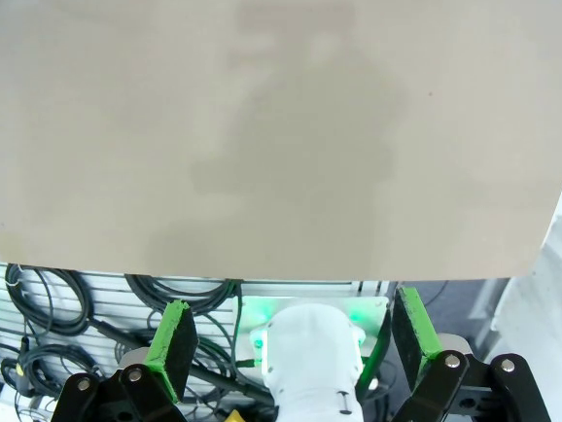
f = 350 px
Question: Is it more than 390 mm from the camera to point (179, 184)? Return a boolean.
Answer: False

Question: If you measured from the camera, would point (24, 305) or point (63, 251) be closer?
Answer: Point (63, 251), by the look of it.

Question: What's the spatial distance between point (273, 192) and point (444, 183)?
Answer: 148 mm or so.

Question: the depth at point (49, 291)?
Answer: It's about 504 mm away.

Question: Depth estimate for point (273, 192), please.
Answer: Around 285 mm.

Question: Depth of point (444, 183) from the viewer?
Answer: That's 283 mm.

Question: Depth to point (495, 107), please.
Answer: Roughly 251 mm.

